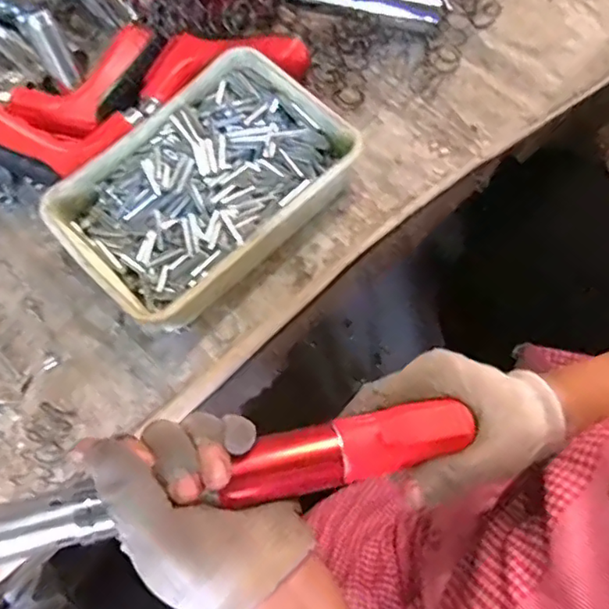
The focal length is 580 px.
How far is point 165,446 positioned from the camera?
10.71 inches

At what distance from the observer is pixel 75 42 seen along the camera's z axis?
500 millimetres

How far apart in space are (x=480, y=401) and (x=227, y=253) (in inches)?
7.45

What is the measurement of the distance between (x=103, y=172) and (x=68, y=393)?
0.159 metres

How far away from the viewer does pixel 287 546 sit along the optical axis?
275mm

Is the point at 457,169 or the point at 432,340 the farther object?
the point at 432,340

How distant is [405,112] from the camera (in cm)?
45.8

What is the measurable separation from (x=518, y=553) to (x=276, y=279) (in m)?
0.228

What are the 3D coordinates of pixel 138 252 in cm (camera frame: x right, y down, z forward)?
(-11.4, -3.6, 40.1)

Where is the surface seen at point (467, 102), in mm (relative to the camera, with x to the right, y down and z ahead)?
(127, -157, 455)

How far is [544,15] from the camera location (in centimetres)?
47.8

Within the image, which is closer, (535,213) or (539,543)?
(539,543)

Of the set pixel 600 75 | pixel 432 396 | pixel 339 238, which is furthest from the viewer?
pixel 600 75

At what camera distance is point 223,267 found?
1.285ft

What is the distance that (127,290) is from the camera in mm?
386

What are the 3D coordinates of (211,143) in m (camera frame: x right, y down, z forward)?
(-0.067, -0.117, 0.424)

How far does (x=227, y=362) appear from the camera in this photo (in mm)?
393

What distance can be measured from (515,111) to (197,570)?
38.9 cm

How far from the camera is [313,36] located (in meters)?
0.497

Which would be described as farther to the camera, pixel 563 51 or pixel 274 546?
pixel 563 51

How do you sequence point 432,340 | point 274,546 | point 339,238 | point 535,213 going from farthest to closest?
point 432,340 > point 535,213 > point 339,238 > point 274,546

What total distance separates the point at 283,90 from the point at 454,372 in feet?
0.815

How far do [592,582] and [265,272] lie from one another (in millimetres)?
269
